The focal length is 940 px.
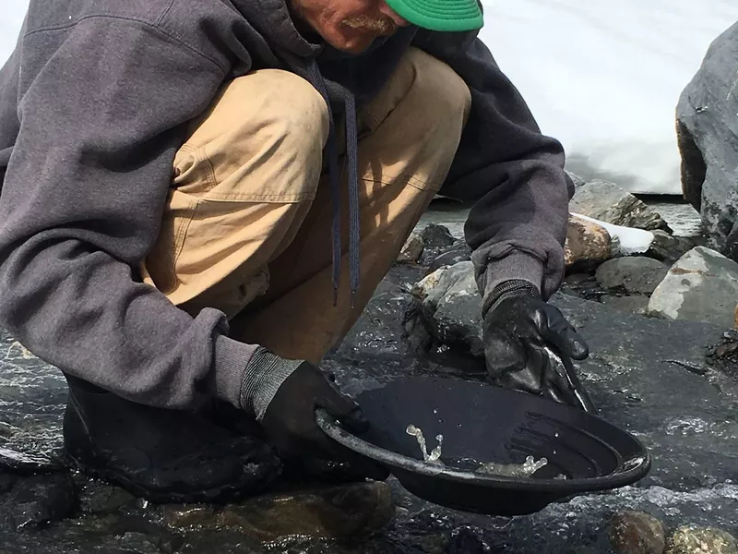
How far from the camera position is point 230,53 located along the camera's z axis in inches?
63.6

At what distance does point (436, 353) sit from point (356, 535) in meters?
1.07

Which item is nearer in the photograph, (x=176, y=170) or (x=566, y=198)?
(x=176, y=170)

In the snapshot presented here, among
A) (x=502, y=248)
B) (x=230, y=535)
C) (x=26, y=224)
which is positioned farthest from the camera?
(x=502, y=248)

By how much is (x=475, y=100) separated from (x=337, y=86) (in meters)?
0.43

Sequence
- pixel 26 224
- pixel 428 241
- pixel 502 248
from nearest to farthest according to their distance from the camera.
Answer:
pixel 26 224 → pixel 502 248 → pixel 428 241

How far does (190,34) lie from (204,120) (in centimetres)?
16

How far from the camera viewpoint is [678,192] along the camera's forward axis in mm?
4965

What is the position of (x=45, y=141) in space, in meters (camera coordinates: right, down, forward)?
(-0.50, -0.21, 1.47)

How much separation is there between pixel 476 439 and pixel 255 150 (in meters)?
0.68

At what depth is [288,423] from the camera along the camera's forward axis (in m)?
1.51

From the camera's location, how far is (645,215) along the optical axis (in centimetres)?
419

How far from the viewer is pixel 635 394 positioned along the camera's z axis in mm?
2482

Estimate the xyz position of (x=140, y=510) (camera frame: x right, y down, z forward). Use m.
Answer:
(-0.43, 0.44, 1.78)

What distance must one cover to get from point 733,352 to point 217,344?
1.68 meters

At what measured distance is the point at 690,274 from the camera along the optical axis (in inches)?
127

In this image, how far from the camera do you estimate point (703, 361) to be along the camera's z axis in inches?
103

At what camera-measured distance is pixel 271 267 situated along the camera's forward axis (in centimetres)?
206

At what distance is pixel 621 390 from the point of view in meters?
2.51

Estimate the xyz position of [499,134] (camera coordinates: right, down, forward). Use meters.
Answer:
(0.29, -0.32, 2.12)

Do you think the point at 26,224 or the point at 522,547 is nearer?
the point at 26,224

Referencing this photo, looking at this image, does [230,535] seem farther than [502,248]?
No

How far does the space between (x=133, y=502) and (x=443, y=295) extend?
131 centimetres
